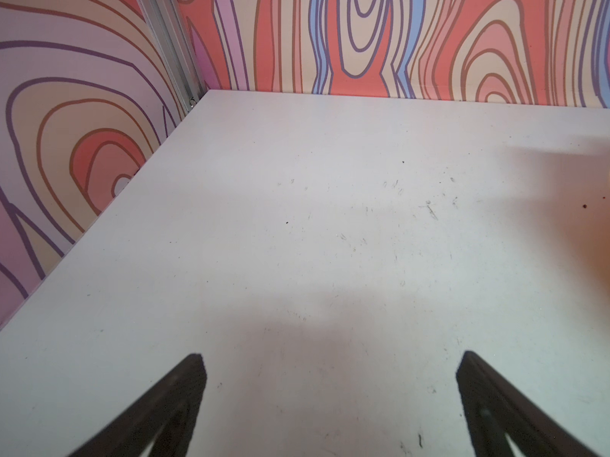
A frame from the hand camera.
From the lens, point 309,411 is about 14.8cm away.
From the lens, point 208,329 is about 18.3cm away.
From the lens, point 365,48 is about 36.0cm away.
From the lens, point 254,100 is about 38.2cm away.
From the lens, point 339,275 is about 19.7cm away.
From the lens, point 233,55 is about 40.3cm away.
